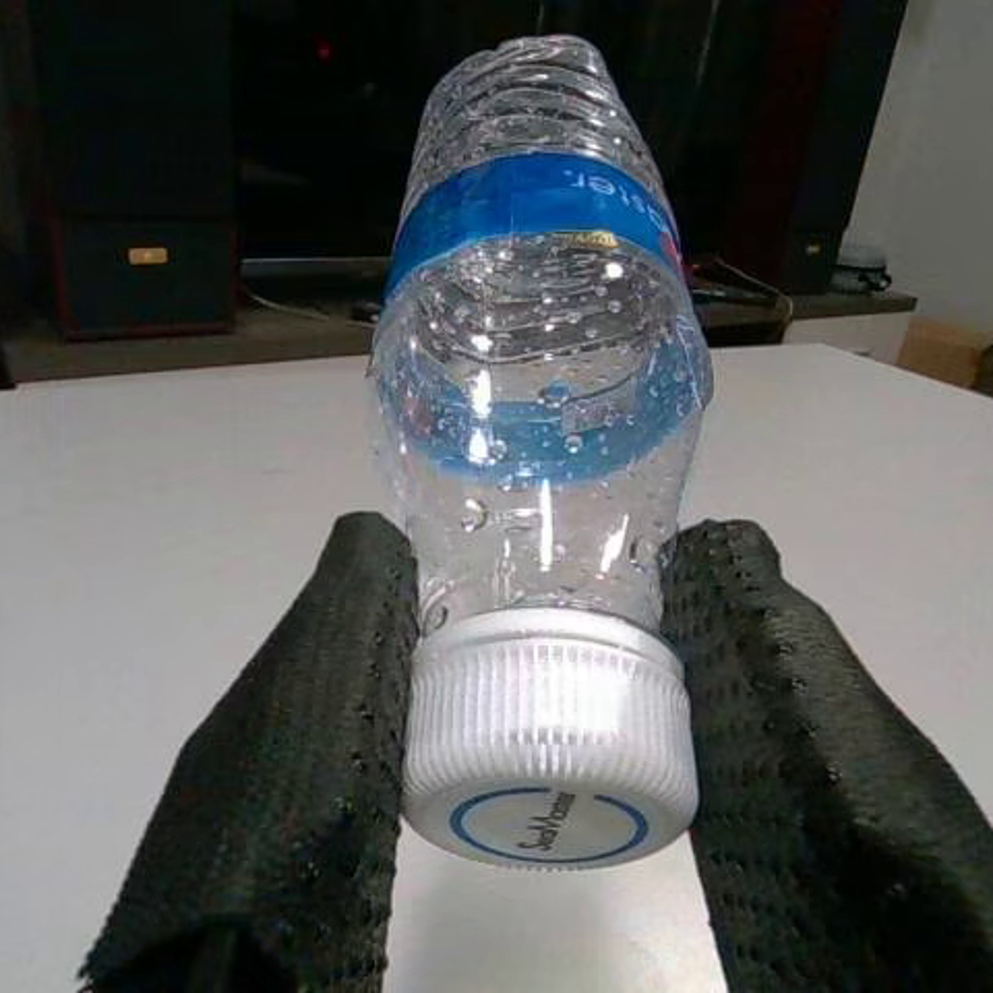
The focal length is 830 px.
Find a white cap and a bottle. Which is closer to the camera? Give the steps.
White cap: pixel (549, 754), depth ≈ 7.5 cm
Bottle: pixel (545, 371), depth ≈ 11.2 cm
Depths: 7.5 < 11.2
Answer: white cap
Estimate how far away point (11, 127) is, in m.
1.08
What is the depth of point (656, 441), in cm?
11.1
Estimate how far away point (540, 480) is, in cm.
10.3
